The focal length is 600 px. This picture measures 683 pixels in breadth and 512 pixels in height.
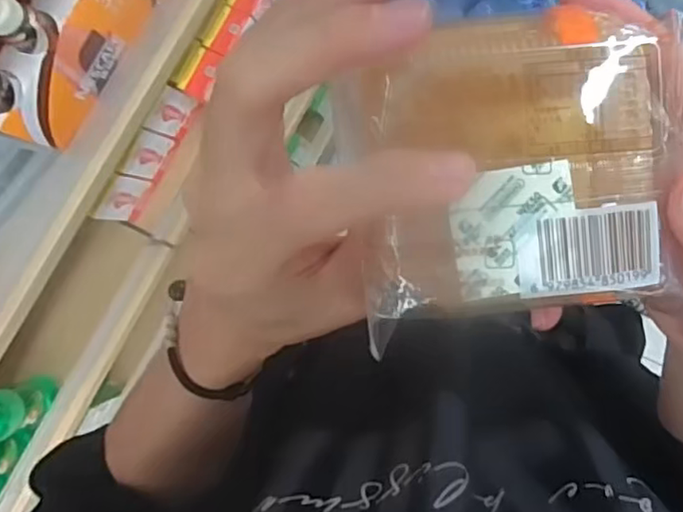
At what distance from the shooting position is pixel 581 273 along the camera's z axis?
162mm

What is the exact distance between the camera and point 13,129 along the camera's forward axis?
574mm

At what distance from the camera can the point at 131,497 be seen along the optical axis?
0.356m

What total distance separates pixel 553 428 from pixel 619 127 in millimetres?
218

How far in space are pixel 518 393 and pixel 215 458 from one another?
0.166 m

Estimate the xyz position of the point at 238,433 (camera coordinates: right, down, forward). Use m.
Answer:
(-0.049, 0.092, 0.362)

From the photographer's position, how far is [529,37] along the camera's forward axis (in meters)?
0.148

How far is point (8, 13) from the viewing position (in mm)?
511

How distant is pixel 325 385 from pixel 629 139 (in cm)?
29.2

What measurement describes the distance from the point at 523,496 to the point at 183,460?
0.175 metres

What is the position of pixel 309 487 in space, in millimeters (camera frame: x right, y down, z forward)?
(-10, 105, 310)

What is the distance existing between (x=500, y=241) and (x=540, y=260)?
0.012m

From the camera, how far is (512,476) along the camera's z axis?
0.965 ft

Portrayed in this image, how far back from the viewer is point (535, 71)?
148 millimetres

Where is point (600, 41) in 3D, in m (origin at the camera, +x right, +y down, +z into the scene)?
(0.069, -0.057, 0.143)

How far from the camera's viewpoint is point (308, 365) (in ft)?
1.435

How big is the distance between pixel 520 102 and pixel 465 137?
0.058ft

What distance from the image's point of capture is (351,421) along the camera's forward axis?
0.362 metres
